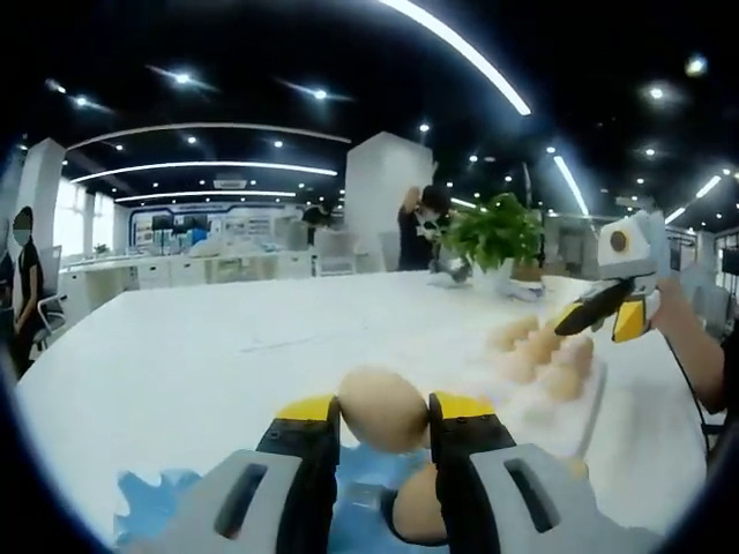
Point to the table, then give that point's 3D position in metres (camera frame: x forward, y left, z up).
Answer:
(209, 346), at (0.300, 0.260, -0.100)

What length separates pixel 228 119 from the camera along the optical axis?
2.609 meters

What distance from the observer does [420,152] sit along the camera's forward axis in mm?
3499

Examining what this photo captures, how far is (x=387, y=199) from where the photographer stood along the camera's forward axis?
331.0cm

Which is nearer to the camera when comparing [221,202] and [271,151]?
[271,151]

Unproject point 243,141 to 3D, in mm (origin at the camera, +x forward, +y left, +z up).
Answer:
(3361, 2437, 2504)

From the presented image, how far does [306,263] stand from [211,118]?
9.410ft

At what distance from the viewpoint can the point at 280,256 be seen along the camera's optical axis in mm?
2482

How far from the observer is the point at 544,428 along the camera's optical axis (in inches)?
4.88

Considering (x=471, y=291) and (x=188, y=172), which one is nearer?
(x=471, y=291)

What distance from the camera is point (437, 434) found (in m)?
0.078

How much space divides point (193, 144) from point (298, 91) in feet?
7.701

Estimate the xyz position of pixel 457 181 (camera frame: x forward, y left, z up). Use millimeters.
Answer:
(4577, -1619, 2051)

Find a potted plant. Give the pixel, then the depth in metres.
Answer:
[499, 231], 0.650 metres

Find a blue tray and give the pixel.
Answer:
(150, 496)

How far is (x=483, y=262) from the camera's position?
697mm

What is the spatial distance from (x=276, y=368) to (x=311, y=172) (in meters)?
5.554

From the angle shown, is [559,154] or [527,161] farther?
[527,161]

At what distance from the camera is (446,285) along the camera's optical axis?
2.910 feet

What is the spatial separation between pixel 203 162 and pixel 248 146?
111.3cm

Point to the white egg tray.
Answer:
(595, 398)
